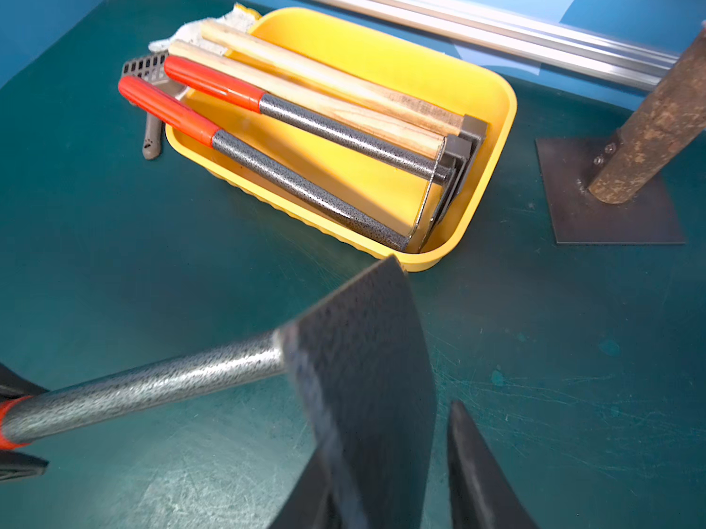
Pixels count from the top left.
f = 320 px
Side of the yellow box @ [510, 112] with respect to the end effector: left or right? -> Right
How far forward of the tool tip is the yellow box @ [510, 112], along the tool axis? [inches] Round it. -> Roughly 12 inches
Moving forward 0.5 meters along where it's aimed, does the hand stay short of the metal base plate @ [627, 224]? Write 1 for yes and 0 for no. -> 0
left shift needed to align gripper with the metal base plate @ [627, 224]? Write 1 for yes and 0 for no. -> 0
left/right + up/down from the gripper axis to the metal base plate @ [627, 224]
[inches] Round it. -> 11 inches to the right / 2 inches down
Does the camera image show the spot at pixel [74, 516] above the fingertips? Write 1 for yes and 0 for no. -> 0
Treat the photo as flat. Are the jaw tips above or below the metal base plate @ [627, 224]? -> Below
